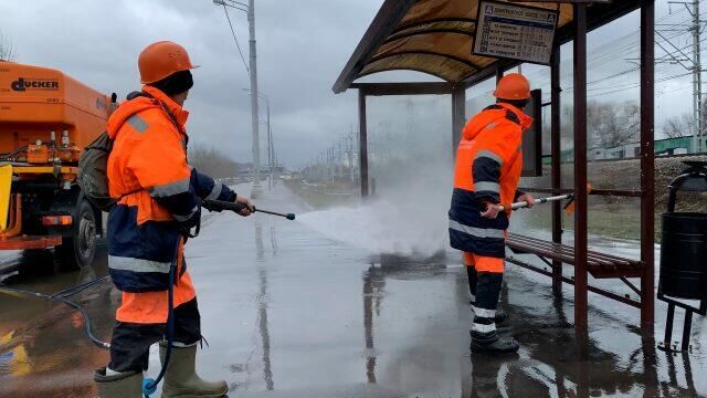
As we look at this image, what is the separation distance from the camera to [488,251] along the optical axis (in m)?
3.96

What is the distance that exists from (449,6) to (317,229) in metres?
7.14

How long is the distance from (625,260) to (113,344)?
12.6 feet

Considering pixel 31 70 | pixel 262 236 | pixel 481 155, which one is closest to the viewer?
pixel 481 155

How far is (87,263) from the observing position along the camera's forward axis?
8.13 m

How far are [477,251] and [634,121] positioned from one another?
375 centimetres

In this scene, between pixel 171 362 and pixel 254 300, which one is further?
pixel 254 300

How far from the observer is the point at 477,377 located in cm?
364

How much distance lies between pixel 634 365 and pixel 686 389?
1.40 feet

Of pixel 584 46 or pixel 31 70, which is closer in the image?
pixel 584 46

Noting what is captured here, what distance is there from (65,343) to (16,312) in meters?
1.49

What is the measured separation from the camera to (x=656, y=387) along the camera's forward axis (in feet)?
11.1

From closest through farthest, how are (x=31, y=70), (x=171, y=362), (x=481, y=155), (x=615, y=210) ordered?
(x=171, y=362), (x=481, y=155), (x=31, y=70), (x=615, y=210)

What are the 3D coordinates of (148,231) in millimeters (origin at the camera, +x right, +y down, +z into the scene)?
(-988, 157, 2670)

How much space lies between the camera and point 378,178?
9047mm

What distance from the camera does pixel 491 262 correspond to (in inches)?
156

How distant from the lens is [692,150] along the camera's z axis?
30828 millimetres

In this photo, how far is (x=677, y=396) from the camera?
3246mm

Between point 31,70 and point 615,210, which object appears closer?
point 31,70

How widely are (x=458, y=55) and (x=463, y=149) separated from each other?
3708mm

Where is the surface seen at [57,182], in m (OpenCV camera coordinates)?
(-3.93, -0.21, 7.37)

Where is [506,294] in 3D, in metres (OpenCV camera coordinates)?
(1.62, 1.01, 5.86)

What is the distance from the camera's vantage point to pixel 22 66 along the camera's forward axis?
756 cm
